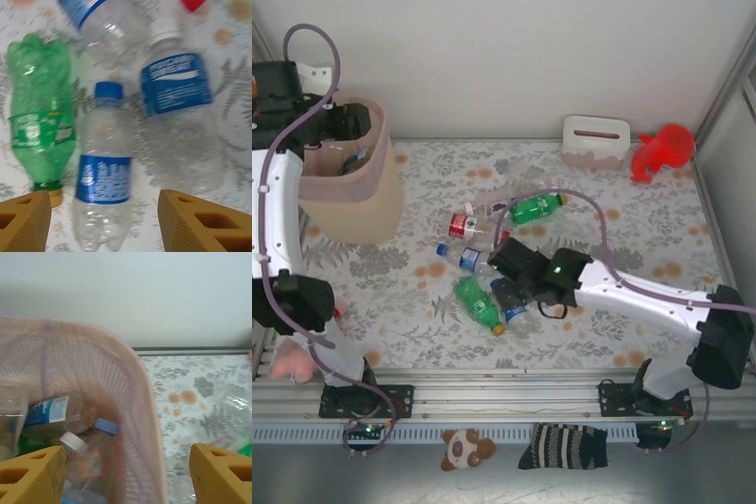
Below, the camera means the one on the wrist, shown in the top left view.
how long is the blue cap seen at <109, 90>
Answer in a sentence. -> From one end to the other, the blue cap seen at <109, 90> is roughly 2.7 cm.
What's the grasp width for the blue cap seen at <109, 90>? Answer in a sentence. -> Edge to edge, the blue cap seen at <109, 90> spans 1.5 cm.
Let me know the depth of the green bottle seen at <40, 110>. Answer in a sentence. -> The z-distance from the camera to the green bottle seen at <40, 110> is 18.5 cm.
